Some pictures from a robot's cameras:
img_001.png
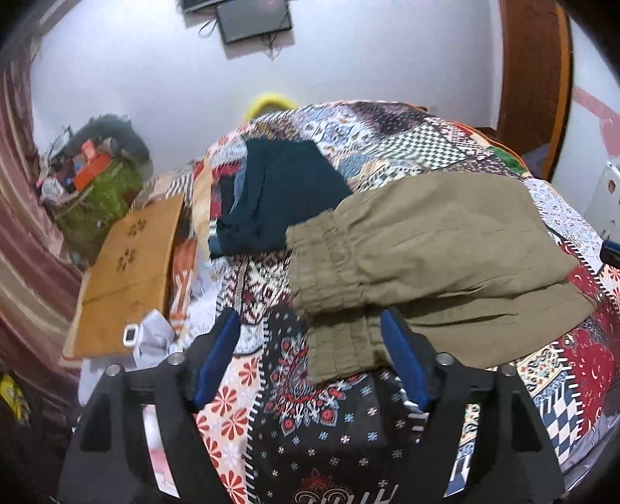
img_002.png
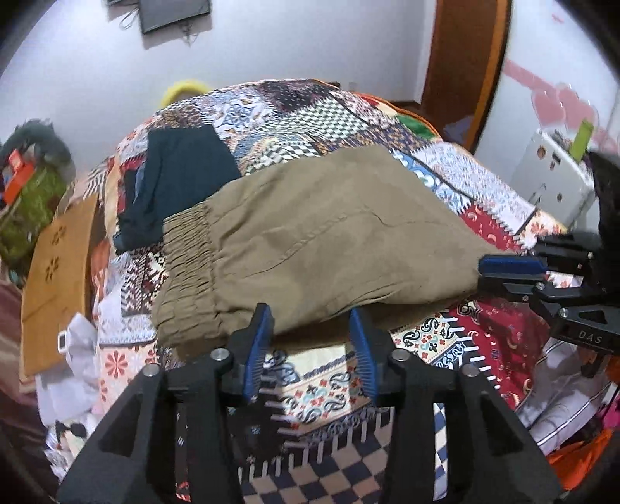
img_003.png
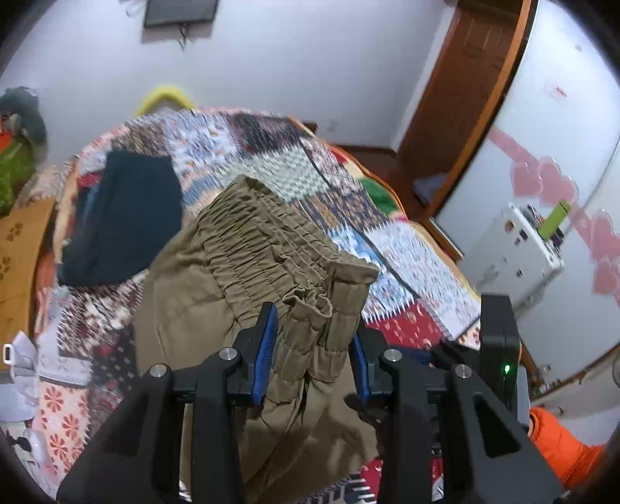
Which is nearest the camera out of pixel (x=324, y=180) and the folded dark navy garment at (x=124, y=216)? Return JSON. {"result": "folded dark navy garment at (x=124, y=216)"}
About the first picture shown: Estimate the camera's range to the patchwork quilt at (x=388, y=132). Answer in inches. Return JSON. {"result_in": 24.5}
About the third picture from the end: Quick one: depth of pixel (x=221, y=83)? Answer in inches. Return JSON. {"result_in": 43.3}
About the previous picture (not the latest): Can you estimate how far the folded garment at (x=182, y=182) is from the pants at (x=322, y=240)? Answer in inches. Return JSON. {"result_in": 14.2}
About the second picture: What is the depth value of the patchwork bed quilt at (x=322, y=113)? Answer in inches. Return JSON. {"result_in": 23.6}
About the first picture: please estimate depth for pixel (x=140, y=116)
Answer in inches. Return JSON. {"result_in": 41.1}
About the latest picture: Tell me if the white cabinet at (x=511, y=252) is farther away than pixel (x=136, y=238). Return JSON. {"result": true}
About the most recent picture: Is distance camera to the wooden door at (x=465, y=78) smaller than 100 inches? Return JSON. {"result": true}
